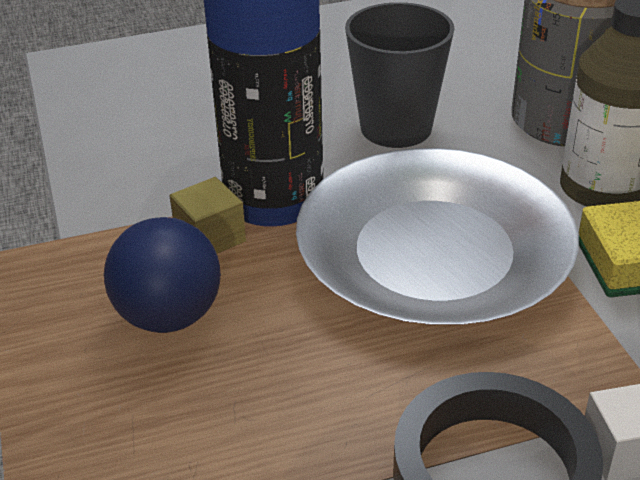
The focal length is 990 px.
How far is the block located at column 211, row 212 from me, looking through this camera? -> 61.8 centimetres
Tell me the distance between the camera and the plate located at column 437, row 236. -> 64.3 centimetres
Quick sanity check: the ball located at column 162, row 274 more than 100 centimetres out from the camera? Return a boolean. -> false
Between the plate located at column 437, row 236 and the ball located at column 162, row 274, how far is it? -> 19.2 centimetres
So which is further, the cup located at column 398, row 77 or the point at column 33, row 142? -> the point at column 33, row 142
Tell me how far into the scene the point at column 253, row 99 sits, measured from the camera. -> 60.0 centimetres
